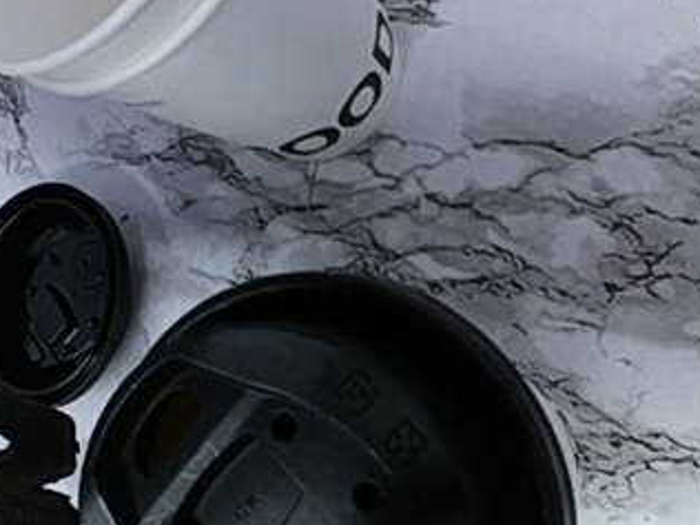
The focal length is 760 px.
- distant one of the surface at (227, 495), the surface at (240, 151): the surface at (240, 151)
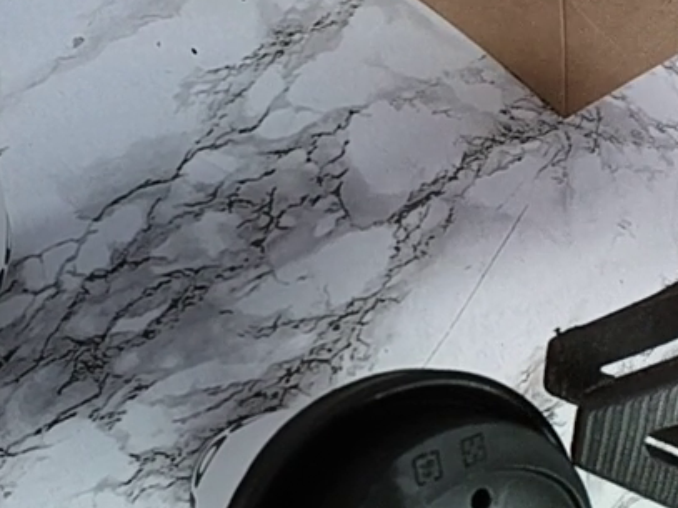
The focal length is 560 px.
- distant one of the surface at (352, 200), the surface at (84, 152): the surface at (352, 200)
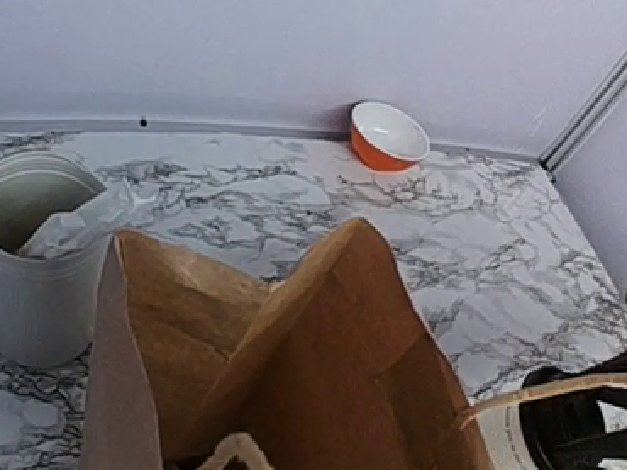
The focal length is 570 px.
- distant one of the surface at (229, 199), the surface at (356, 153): the surface at (356, 153)
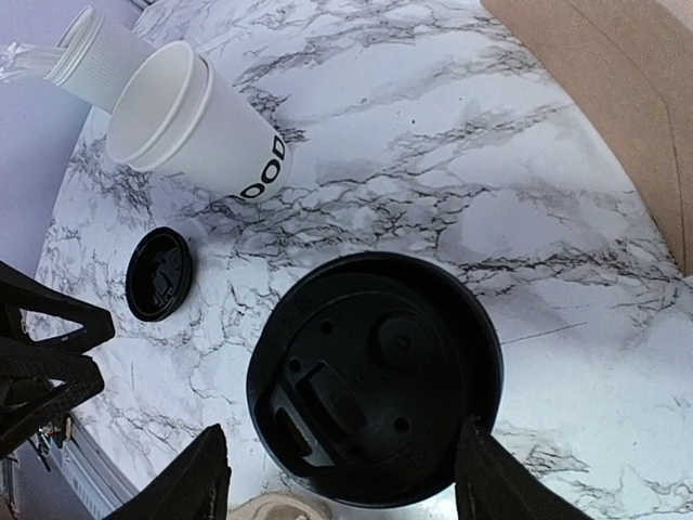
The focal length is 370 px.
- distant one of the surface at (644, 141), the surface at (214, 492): the surface at (644, 141)
